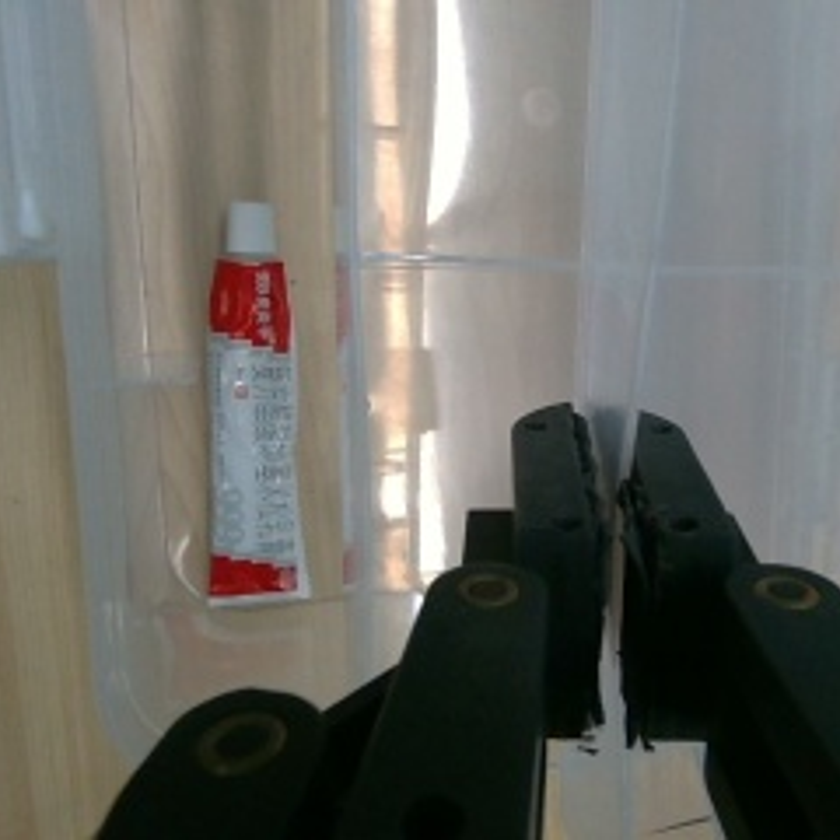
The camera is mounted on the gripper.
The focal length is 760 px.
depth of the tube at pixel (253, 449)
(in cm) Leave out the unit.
24.9

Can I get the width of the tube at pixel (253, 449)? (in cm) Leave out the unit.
2.6

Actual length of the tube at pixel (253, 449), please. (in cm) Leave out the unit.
13.3

